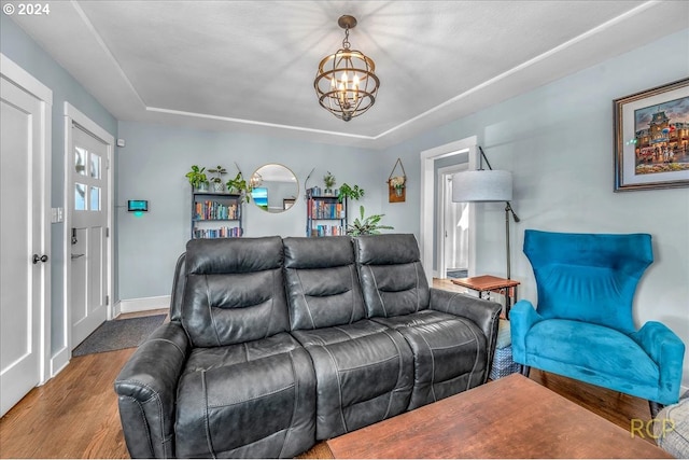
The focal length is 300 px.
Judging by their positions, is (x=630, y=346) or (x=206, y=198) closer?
(x=630, y=346)

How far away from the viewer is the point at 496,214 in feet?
10.7

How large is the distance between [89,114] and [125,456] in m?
3.06

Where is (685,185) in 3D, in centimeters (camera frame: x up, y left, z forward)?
(29, -227, 197)

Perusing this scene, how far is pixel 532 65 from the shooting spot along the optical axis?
2.49 m

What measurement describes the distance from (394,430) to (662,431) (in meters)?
1.04

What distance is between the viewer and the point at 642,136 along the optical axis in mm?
2166

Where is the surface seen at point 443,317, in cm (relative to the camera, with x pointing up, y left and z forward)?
(-63, -71, 214)

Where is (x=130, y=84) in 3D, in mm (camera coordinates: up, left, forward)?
(1408, 2070, 2859)

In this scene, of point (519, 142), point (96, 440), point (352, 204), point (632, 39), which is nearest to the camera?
point (96, 440)

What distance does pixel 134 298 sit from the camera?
3.88 metres

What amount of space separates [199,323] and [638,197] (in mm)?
3179

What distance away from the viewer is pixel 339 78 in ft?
8.30

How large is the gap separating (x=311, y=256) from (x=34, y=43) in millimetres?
2453

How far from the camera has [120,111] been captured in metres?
3.47

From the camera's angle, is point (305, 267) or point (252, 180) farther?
point (252, 180)

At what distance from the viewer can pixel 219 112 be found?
3684 millimetres

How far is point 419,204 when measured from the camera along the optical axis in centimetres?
454

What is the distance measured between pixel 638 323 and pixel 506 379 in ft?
5.29

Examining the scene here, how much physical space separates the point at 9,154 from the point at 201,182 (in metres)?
2.16

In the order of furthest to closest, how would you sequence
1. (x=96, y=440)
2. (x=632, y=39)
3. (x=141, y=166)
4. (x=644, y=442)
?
1. (x=141, y=166)
2. (x=632, y=39)
3. (x=96, y=440)
4. (x=644, y=442)

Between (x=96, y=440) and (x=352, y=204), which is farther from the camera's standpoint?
(x=352, y=204)

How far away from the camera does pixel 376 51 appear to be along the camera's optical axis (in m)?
2.38
